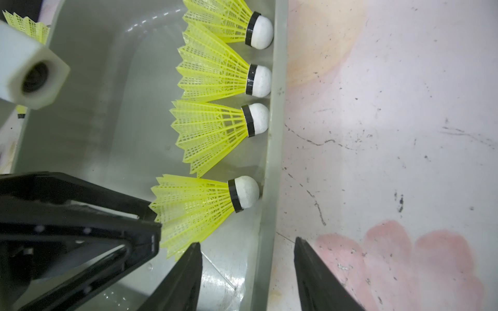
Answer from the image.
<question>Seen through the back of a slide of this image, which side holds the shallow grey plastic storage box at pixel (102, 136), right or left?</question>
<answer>Right.</answer>
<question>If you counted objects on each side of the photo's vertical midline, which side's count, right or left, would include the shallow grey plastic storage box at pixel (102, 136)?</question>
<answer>Left.</answer>
